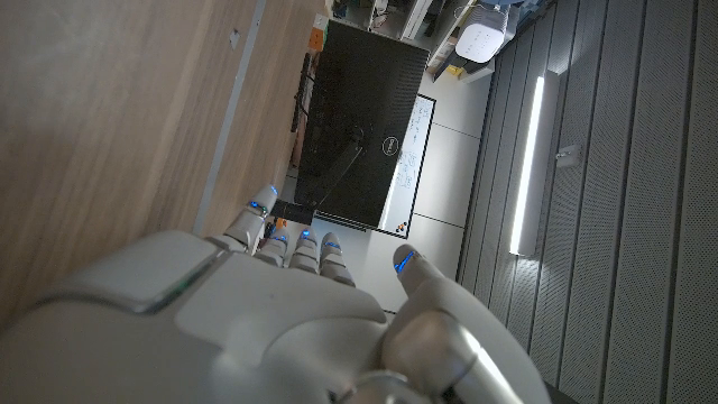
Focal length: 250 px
Estimate how far the point at (x=361, y=221) lies from the point at (x=263, y=178) in the physical scene.
(A) 94 centimetres
(B) 38 centimetres
(C) 60 centimetres
(C) 60 centimetres
In this picture, how far from the camera is the point at (x=503, y=248)?
(A) 60 centimetres
(B) 187 centimetres
(C) 106 centimetres
(B) 187 centimetres
Please tell me whether the point at (x=336, y=23) or the point at (x=263, y=178) is farther from the camera.
(A) the point at (x=263, y=178)
(B) the point at (x=336, y=23)
(B) the point at (x=336, y=23)
